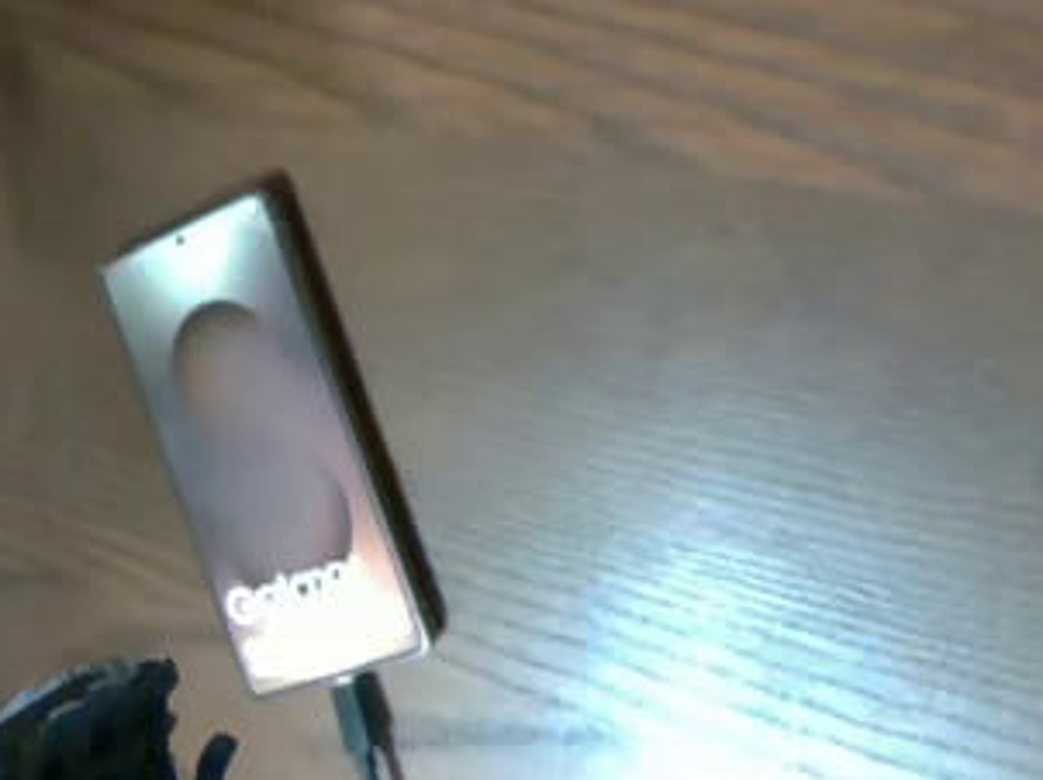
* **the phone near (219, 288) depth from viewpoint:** 14.8 in
